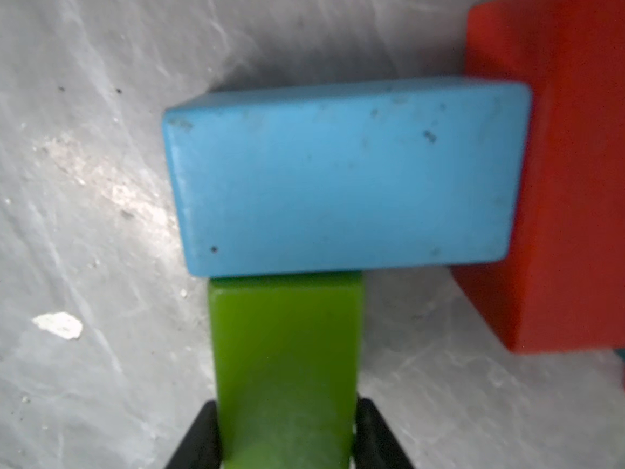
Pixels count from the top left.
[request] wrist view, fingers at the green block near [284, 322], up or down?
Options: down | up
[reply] up
